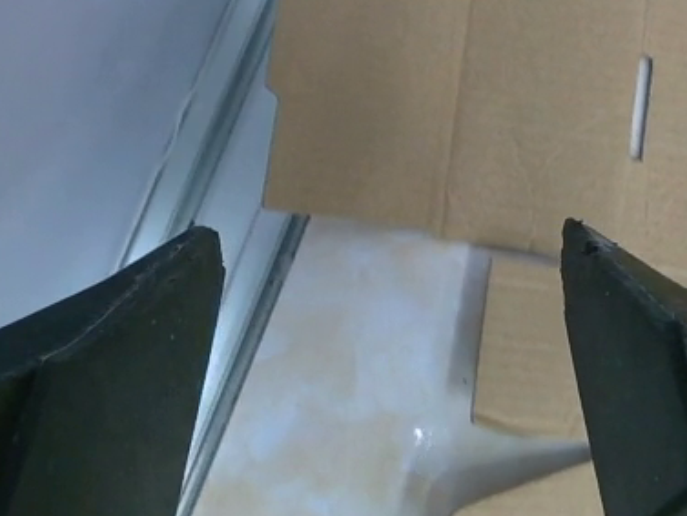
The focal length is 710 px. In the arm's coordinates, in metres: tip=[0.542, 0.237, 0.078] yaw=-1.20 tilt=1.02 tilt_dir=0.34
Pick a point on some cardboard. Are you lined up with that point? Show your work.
Cardboard: pixel (452, 77)
Spot straight below the gripper: (381, 248)
Gap right in the picture ≈ 0.020 m
Gap up in the picture ≈ 0.048 m
Picture right, in the arm's axes = (cos(yaw), sin(yaw)) = (cos(-1.20), sin(-1.20)) = (0.362, -0.932)
Picture up, in the arm's axes = (-sin(yaw), cos(yaw)) = (0.932, 0.362)
Move = gap right × picture right + gap up × picture up = 0.020 × (0.362, -0.932) + 0.048 × (0.932, 0.362) = (0.052, -0.001) m
New position = tip + move = (0.542, 0.237) + (0.052, -0.001) = (0.594, 0.236) m
Length of the move = √(0.052² + (-0.001)²) = 0.052 m
Lined up (within 0.02 m)? 0.052 ≥ 0.02, so no
